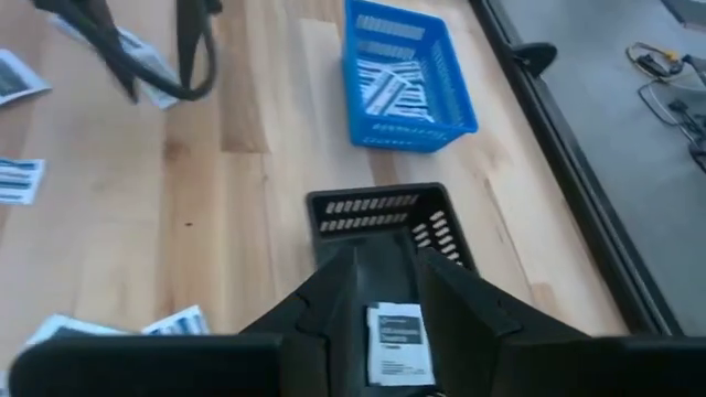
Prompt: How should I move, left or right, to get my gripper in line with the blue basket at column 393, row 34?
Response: It's right for the blue basket at column 393, row 34.

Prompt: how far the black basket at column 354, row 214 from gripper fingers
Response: roughly 16.2 centimeters

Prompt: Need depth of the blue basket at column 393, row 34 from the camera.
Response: About 38.7 centimeters from the camera.

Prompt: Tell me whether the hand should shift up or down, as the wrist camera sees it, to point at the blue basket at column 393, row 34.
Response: The answer is up.

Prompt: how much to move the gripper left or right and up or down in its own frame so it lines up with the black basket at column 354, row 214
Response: Go 1.0 centimeters left and 5.0 centimeters down.

